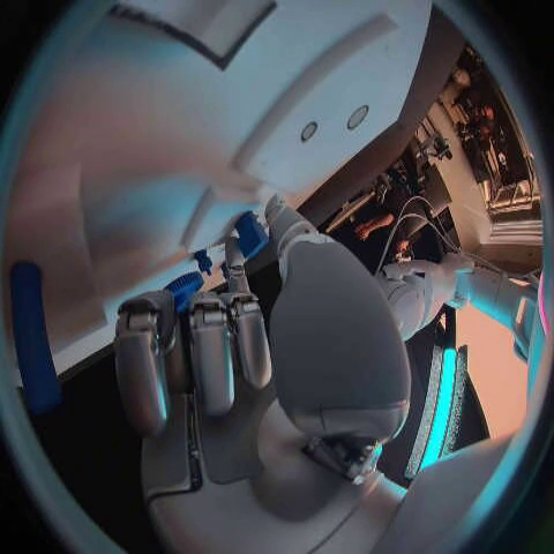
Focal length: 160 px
Please tell me whether the spot at pixel (191, 234) or the spot at pixel (290, 142) is farther from the camera. Reply in plain English.
The spot at pixel (191, 234) is the farther one.
Compute the depth of the spot at pixel (224, 218) in camera coordinates. Reply in plain English.
It's roughly 0.11 metres from the lens.
In three-dimensional space, how far apart are the spot at pixel (253, 238) and the spot at pixel (290, 142)? Reply in plain English.
~0.06 metres
Seen from the camera, which is farther off, the spot at pixel (341, 120) or the spot at pixel (326, 144)? Reply in plain English.
The more distant is the spot at pixel (326, 144).
